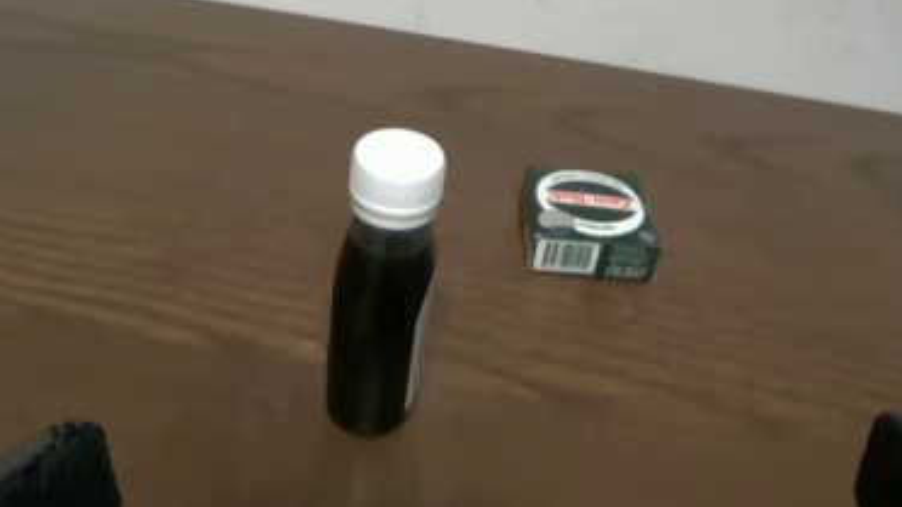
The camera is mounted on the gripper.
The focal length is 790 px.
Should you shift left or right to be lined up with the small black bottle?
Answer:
left
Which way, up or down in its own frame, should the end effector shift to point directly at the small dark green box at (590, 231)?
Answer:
down
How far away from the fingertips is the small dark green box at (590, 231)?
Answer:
0.290 m
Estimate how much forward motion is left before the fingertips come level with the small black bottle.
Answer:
0.147 m
